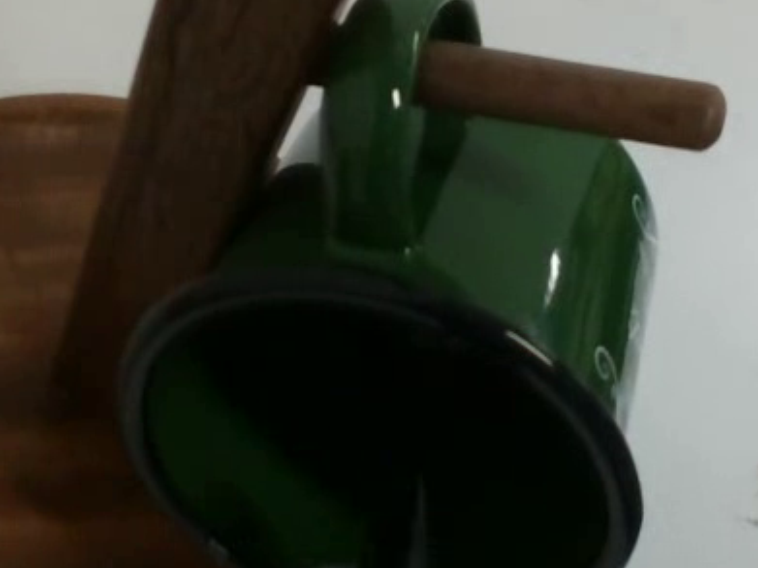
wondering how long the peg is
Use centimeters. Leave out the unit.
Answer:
4.4
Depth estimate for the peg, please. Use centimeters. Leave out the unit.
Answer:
17.0
